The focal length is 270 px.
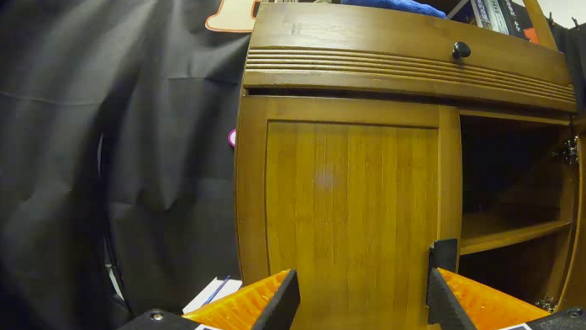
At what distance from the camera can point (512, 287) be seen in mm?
397

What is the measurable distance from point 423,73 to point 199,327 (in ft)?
1.128

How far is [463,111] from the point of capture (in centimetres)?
29.1

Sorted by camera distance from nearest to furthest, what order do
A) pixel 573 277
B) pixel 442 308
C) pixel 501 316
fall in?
pixel 501 316 < pixel 442 308 < pixel 573 277

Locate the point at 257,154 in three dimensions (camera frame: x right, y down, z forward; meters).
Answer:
(-0.038, -0.012, 0.288)

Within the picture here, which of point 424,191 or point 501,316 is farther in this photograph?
point 424,191

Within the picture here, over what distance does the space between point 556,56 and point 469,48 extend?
248 millimetres

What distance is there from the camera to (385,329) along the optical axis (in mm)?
284

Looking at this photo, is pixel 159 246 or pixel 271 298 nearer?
pixel 271 298

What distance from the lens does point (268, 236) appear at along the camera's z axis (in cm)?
28.7

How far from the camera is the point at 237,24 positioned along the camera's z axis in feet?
2.102

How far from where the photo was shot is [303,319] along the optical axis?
11.37 inches

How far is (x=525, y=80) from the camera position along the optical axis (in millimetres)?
274

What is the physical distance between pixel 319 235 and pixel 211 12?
71.5cm

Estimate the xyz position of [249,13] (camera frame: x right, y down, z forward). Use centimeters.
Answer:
(-15.4, -47.3, 64.5)

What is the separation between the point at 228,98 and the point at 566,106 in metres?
0.728

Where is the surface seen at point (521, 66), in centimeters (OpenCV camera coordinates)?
(34.4, -17.6, 27.6)

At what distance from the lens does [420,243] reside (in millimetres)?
281

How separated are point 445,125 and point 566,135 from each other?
286mm

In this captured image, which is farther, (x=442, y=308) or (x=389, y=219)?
(x=389, y=219)

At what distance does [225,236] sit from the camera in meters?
0.623

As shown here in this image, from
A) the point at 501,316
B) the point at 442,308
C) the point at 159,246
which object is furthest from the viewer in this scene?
the point at 159,246

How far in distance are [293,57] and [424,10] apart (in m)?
0.239
